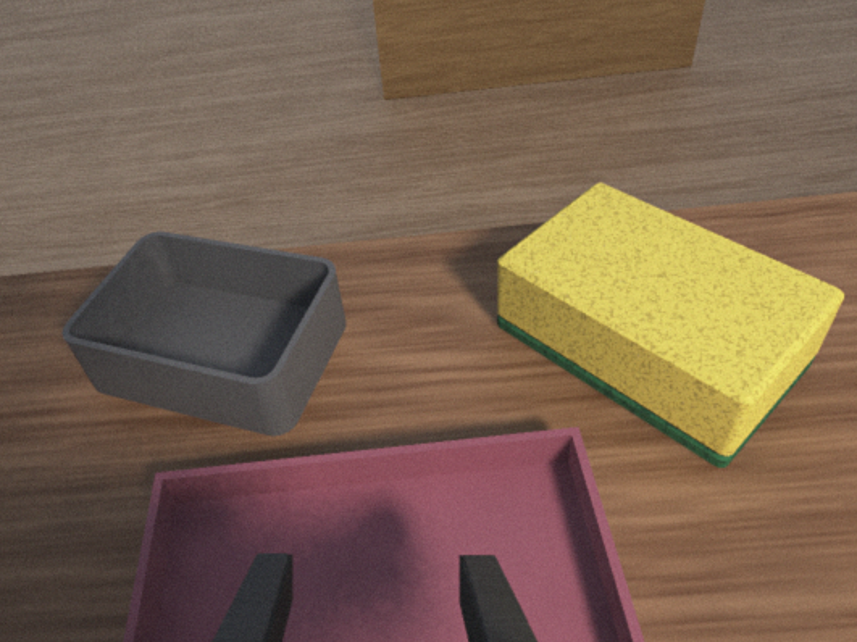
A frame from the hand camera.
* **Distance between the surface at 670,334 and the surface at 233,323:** 6.5 in
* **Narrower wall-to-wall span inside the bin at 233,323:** 2.3 in
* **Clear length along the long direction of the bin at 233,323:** 3.2 in
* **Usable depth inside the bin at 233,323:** 1.1 in
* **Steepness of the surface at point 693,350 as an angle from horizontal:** 0°
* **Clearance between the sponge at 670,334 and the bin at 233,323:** 2.3 in
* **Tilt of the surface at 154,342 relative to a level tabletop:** 0°
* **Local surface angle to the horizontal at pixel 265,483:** 90°
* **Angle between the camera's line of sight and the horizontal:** 47°
